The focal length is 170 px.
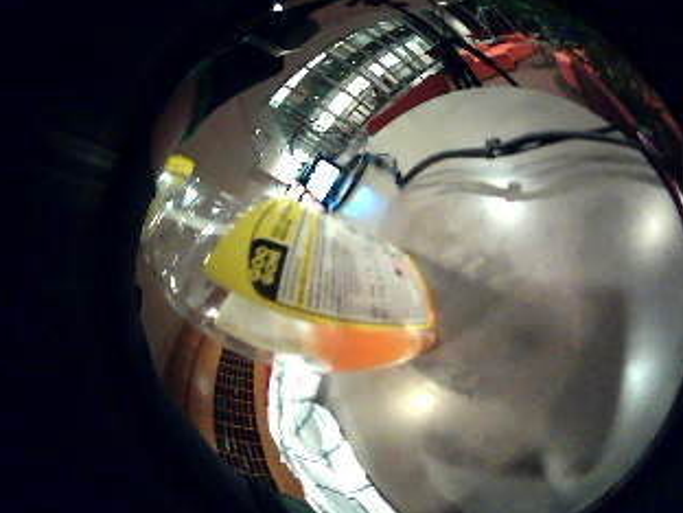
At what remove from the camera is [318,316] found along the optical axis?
0.054 m

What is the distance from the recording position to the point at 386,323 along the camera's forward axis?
0.062 metres

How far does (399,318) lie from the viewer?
66 mm

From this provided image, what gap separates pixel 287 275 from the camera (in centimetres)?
5.7

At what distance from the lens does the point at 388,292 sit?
7.1cm

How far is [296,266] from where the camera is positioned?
61 millimetres

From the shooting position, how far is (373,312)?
0.062m

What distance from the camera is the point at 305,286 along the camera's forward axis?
0.058 metres

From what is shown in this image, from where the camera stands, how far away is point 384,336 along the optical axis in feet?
0.200
